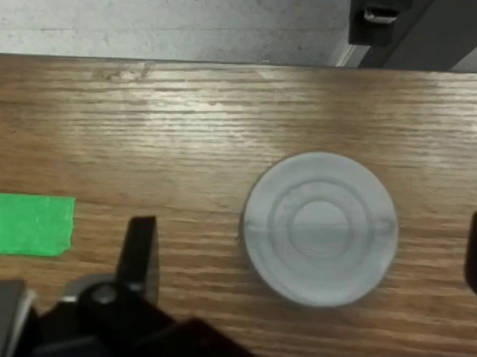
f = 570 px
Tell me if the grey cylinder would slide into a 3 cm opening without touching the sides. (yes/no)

No.

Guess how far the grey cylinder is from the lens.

16.4 cm.

